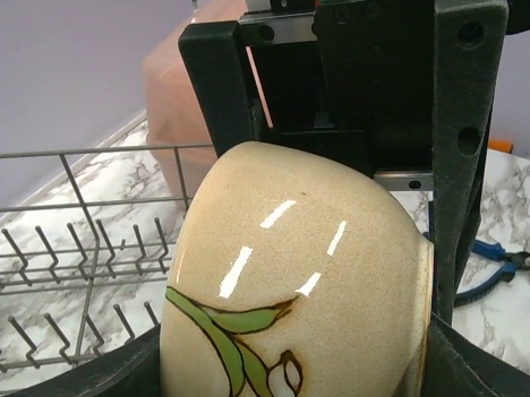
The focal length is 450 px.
Prompt: Please find the distance between the beige bowl near column 296, row 317 and the gripper's fingertips. Use a full sentence.
Response: The beige bowl near column 296, row 317 lies roughly 0.042 m from the fingertips.

